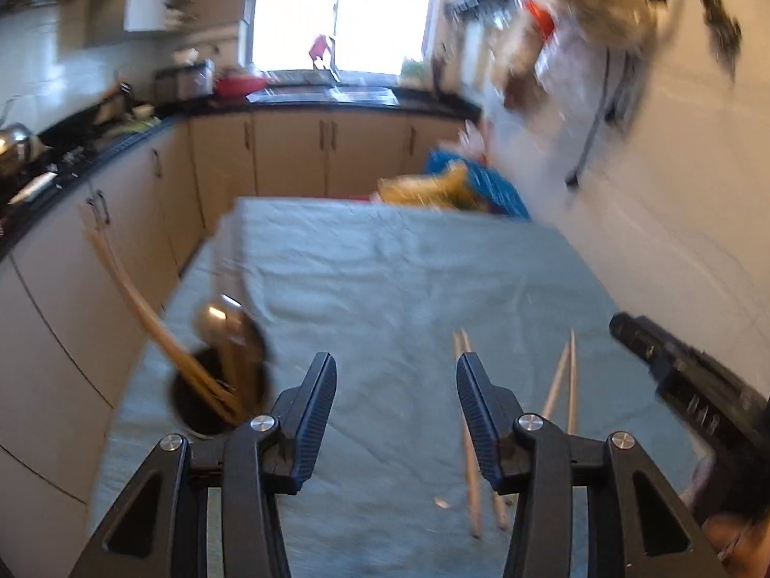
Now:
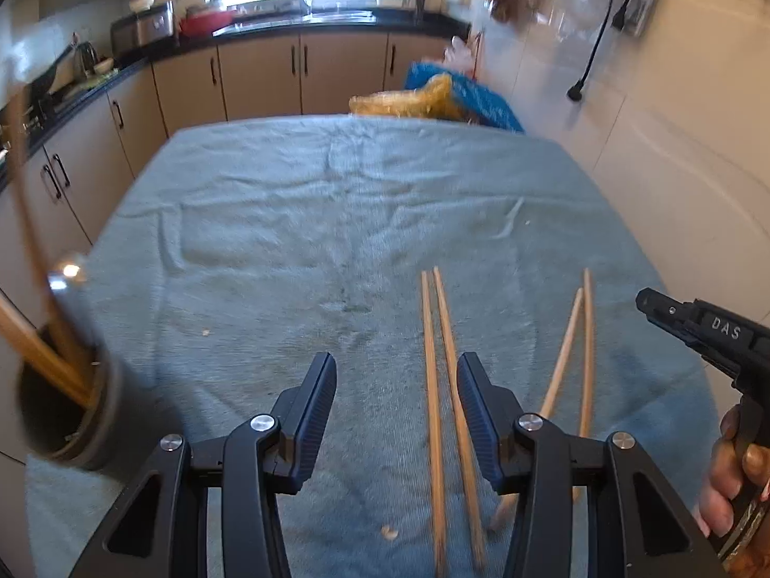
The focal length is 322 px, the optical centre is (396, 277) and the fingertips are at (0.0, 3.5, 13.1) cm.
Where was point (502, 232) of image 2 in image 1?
[511, 304]
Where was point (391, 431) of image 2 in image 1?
[433, 451]
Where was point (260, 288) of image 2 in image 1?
[340, 342]
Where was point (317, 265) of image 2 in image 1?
[381, 327]
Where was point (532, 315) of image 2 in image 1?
[532, 364]
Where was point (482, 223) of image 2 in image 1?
[496, 298]
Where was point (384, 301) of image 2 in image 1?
[429, 354]
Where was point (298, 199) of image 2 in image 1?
[360, 277]
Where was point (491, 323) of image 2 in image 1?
[503, 369]
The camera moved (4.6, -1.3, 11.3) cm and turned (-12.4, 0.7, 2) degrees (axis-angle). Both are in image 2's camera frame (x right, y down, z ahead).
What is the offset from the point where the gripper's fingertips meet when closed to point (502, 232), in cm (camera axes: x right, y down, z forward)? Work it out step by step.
Same point in image 1: (511, 304)
Lens distortion: small
With the camera's turn undone = (511, 304) rotated by (12.4, -0.7, -2) degrees = (507, 230)
Shift in x = 507 - 502 = 5 px, too small to triangulate
Depth by eye ~ 32.9 cm
Right of the camera ~ 11.3 cm
Down from the camera ~ -4.8 cm
From the fingertips = (right, down, depth) - fingertips = (11.3, -4.8, 32.9) - (0.0, 3.5, 13.1) = (11.3, -8.3, 19.8) cm
Between the fingers? no
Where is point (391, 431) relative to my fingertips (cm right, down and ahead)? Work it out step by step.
Same point in image 1: (433, 451)
Lens distortion: too large to triangulate
Depth by eye ~ 19.2 cm
Right of the camera ~ -0.4 cm
Down from the camera ~ 10.0 cm
From the fingertips = (right, down, depth) - fingertips = (-0.4, 10.0, 19.2) - (0.0, 3.5, 13.1) = (-0.4, 6.5, 6.1) cm
Between the fingers? no
